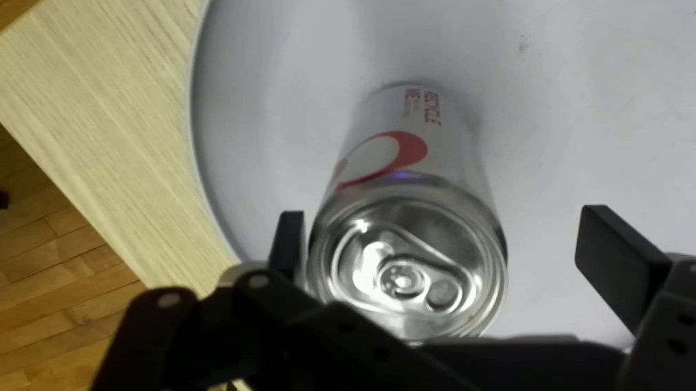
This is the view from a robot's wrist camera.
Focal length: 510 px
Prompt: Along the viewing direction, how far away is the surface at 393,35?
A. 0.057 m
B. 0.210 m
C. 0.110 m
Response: B

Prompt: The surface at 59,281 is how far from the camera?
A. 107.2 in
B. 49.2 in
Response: B

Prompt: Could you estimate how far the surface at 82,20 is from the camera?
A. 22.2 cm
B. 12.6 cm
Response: A

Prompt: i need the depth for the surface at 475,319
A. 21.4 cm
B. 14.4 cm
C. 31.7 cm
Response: B

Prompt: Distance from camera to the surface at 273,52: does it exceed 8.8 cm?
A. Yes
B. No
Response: A

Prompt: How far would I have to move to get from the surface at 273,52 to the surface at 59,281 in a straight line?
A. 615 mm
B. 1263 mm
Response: B

